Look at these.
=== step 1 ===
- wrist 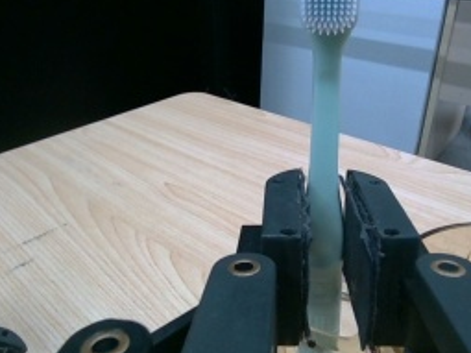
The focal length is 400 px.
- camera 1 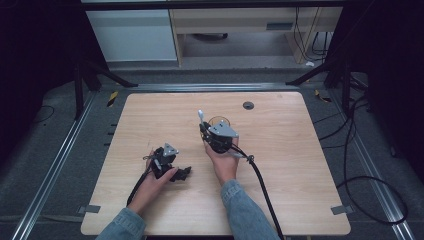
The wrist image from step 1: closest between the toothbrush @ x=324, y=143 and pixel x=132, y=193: toothbrush @ x=324, y=143
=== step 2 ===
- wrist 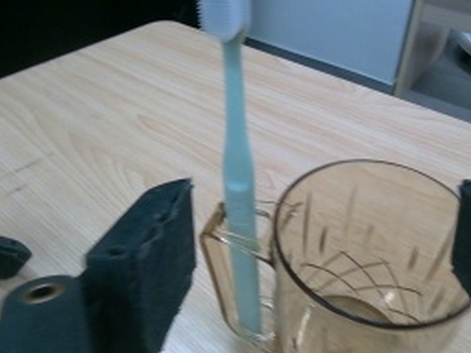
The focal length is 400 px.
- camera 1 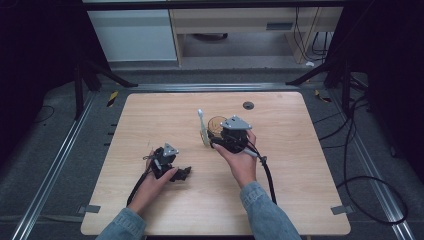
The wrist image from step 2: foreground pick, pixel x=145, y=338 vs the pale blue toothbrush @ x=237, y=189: pixel x=145, y=338
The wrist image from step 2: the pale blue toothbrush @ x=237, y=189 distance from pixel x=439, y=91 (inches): 69.6
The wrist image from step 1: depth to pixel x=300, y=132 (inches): 17.2
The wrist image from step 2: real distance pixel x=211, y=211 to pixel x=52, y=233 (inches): 4.1
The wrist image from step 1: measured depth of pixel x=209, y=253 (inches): 10.3
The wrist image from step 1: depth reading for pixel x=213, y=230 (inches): 11.2
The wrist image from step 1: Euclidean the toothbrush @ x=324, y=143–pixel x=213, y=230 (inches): 7.9
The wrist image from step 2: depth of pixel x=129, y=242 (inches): 2.8
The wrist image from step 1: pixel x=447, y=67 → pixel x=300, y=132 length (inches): 44.9
